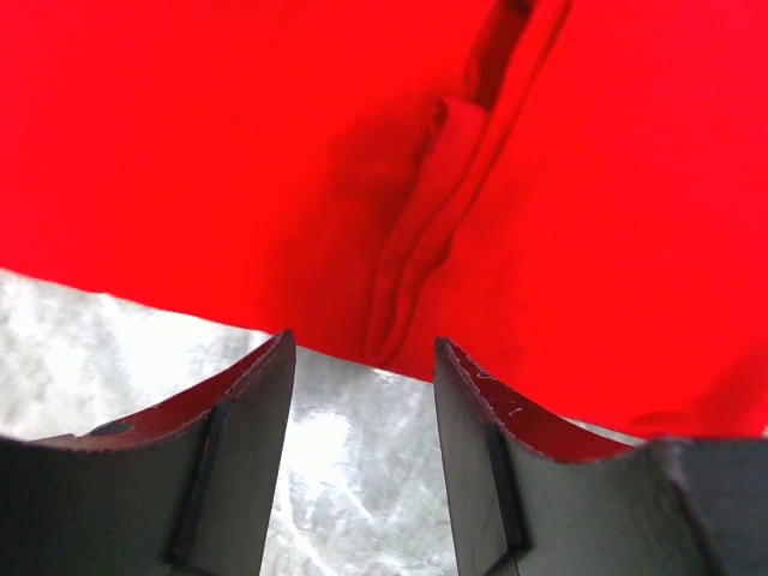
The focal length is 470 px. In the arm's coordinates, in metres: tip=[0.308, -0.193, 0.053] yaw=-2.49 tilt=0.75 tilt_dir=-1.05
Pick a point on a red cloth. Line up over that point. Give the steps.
Red cloth: pixel (345, 173)
Where the gripper would land: (356, 322)
Gap right in the image ≈ -0.005 m
Gap up in the image ≈ 0.058 m
Image right, in the arm's axes = (cos(yaw), sin(yaw)) = (cos(-2.49), sin(-2.49)) = (-0.795, -0.606)
Image up, in the arm's axes = (-sin(yaw), cos(yaw)) = (0.606, -0.795)
Move = gap right × image right + gap up × image up = -0.005 × (-0.795, -0.606) + 0.058 × (0.606, -0.795) = (0.039, -0.043) m
Goal = tip + move = (0.308, -0.193) + (0.039, -0.043) = (0.347, -0.236) m
Length of the move = √(0.039² + (-0.043)²) = 0.058 m
Lined up before moving (within 0.02 m)? 0.058 ≥ 0.02, so no
